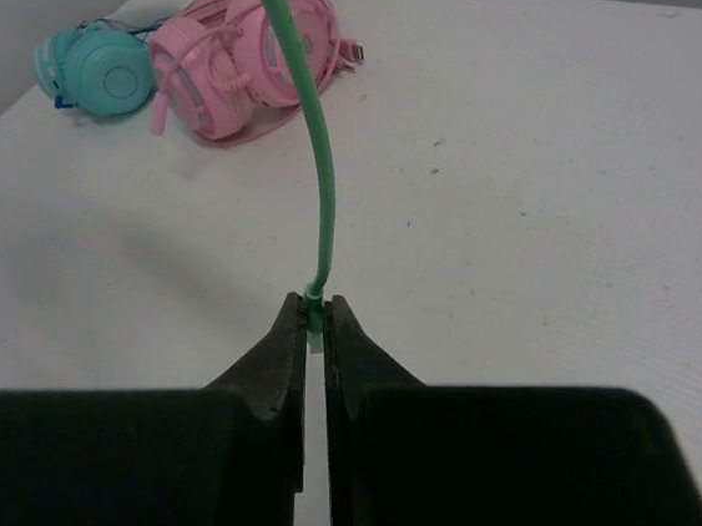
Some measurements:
Input: In the left-right direction, how far is the earcup at (215, 112) from the fingers? A rough figure will do.
Output: Left: 0.08 meters
Input: Is the teal headphones at (94, 66) left or right of the gripper, and by how much? A rough figure will do.
Output: Left: 0.22 meters
Input: what's the side-to-side gap from the fingers to the pink headphones at (218, 60)
A rough figure will do.
Output: Left: 0.08 meters
Input: How far is it, along the gripper's heading, from the fingertips to the pink headphones at (218, 60)? A rough figure will do.
Output: 0.27 meters
